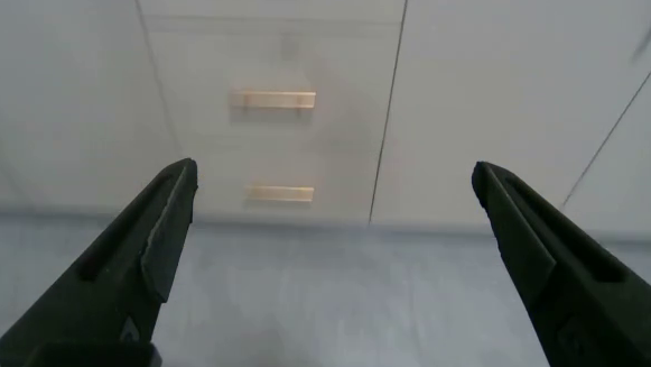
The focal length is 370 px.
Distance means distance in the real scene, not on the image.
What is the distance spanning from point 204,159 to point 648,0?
2.649 feet

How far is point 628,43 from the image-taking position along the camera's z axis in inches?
24.22

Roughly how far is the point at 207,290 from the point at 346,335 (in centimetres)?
32.8

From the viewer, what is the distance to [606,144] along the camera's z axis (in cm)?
76.7

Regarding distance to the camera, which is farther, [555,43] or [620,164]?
[620,164]

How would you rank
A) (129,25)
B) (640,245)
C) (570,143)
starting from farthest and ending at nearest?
(640,245), (570,143), (129,25)

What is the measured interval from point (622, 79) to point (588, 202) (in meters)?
0.346

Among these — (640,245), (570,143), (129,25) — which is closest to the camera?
(129,25)

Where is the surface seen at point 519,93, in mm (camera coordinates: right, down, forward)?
(354, -164, 683)

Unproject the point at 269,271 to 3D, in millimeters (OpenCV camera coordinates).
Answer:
(-133, 207, 870)

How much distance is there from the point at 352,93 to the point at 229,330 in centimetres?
54.6

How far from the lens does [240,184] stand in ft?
2.769

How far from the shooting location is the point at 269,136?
745 mm

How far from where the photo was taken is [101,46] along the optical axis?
2.000 feet

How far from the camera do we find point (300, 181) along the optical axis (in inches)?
32.96

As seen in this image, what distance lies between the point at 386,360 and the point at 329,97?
52.8 cm

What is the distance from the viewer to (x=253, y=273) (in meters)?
0.865

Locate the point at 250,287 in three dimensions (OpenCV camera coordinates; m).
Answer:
(-0.172, 0.238, 0.838)

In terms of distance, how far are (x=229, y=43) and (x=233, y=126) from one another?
0.559 ft

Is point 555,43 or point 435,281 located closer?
point 555,43

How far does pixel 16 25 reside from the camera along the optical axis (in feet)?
1.928

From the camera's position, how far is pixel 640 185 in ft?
2.802

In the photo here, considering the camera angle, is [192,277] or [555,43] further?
[192,277]
